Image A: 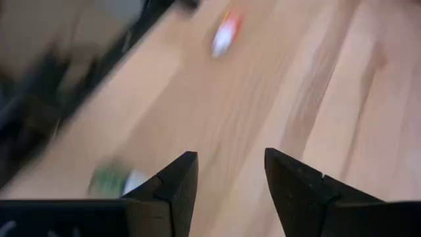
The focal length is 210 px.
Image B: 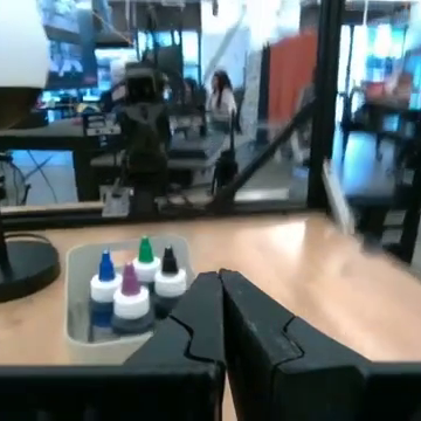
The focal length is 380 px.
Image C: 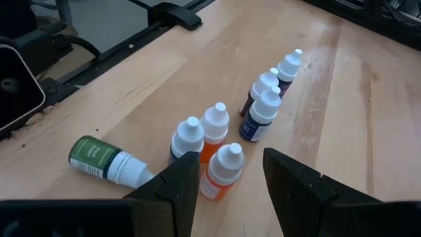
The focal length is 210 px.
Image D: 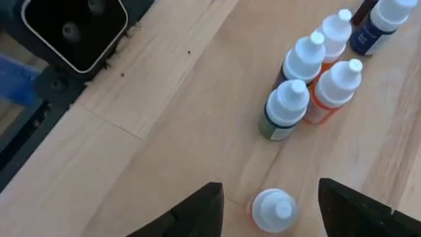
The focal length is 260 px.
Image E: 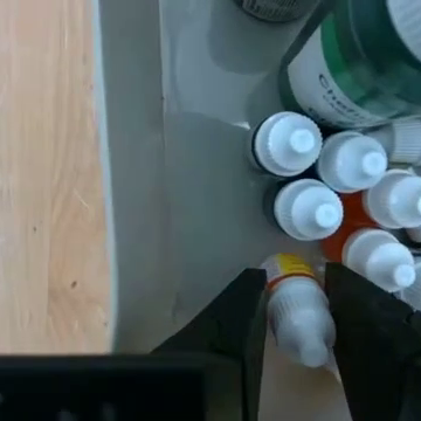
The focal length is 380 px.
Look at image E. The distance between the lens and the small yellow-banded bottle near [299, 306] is 8.8 centimetres.
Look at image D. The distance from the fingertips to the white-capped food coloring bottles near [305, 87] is 4.3 centimetres.
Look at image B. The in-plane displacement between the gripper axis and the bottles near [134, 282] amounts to 4.6 centimetres left and 9.3 centimetres down.
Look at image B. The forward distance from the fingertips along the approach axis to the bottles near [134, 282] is 15.9 centimetres.
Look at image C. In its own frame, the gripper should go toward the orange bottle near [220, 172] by 0.6 centimetres left and 0.7 centimetres down.
